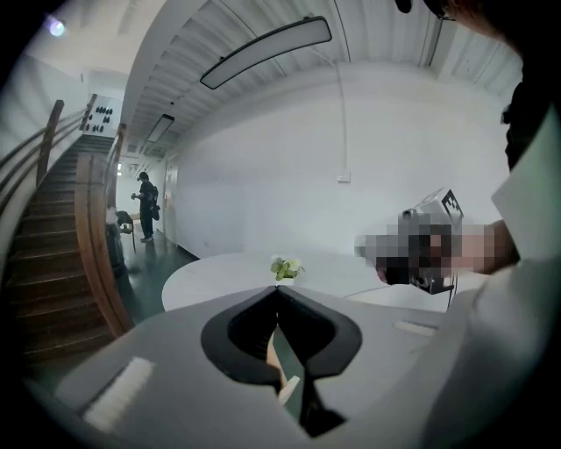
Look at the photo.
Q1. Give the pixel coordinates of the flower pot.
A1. (285, 268)

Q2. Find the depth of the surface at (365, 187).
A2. The depth is 874 mm.

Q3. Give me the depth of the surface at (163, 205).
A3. Somewhere near 2986 mm.

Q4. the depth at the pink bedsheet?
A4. I can't find the pink bedsheet in this picture.

